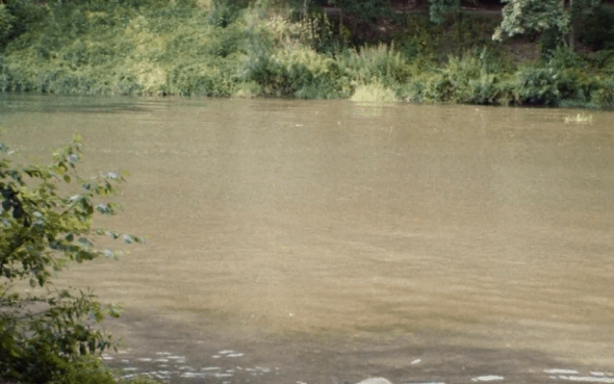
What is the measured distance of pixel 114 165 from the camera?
1899 cm

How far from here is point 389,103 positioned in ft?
113

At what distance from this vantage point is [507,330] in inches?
364

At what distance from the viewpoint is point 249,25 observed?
4124cm

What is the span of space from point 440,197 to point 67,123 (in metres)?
13.3

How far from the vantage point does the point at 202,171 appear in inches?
735

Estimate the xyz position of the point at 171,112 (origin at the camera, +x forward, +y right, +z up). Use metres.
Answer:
(30.80, -3.85, 2.24)

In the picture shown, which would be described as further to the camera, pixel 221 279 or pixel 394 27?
pixel 394 27

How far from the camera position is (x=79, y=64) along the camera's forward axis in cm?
4107

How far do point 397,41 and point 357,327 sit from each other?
3126cm

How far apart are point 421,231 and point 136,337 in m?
5.70

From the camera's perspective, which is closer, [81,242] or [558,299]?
[81,242]

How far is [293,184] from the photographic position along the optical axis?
17.5 meters

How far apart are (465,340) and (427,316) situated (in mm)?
791

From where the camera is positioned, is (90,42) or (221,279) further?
(90,42)

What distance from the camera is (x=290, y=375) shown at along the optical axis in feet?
26.2

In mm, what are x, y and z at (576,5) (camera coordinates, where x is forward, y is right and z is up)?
(35237, 8960, 6216)

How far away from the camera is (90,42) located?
4271 cm

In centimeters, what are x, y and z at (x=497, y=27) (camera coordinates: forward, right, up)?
(3655, 657, 566)

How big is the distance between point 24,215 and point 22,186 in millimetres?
1776

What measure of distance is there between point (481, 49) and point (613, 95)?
20.4 feet

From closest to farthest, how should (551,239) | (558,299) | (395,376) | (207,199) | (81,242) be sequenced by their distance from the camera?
(81,242) → (395,376) → (558,299) → (551,239) → (207,199)

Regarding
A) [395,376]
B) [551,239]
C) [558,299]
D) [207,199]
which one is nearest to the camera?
[395,376]
